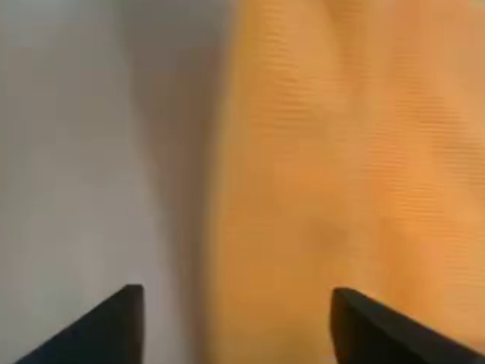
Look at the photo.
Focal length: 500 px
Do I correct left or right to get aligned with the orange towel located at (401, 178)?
Right
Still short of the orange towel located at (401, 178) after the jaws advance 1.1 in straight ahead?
Yes
